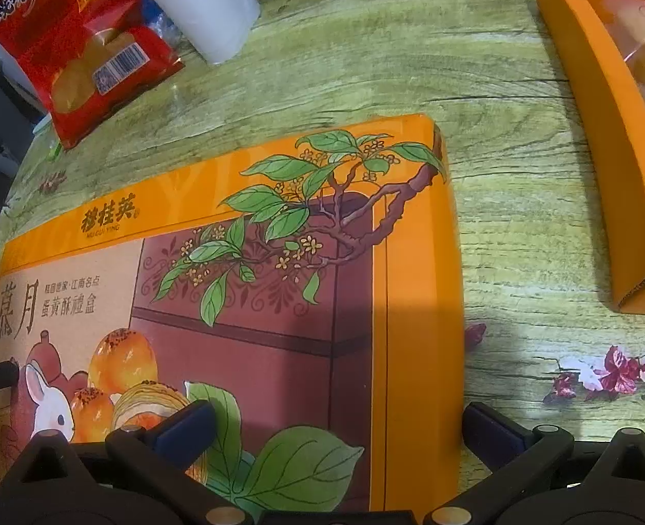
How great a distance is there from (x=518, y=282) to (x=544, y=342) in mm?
29

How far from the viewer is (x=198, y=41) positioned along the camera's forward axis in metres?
0.295

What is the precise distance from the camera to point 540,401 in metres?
0.134

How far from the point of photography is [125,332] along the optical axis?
0.163 metres

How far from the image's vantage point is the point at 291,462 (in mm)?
115

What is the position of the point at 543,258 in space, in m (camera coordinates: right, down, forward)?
(0.102, -0.005, 0.156)

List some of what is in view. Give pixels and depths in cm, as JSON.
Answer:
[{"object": "orange tray", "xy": [610, 122], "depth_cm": 12.4}]

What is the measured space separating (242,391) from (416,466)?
66 millimetres

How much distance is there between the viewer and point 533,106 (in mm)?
188

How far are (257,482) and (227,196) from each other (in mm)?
120

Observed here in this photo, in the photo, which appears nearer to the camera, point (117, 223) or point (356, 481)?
point (356, 481)

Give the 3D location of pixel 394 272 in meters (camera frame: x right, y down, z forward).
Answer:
(0.024, 0.003, 0.127)

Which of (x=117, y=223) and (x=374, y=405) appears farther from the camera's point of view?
(x=117, y=223)

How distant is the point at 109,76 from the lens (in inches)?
12.66

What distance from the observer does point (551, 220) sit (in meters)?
0.161

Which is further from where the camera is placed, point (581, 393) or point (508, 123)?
point (508, 123)

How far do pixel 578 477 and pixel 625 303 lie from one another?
9.0 centimetres

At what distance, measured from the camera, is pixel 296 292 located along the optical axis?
137mm
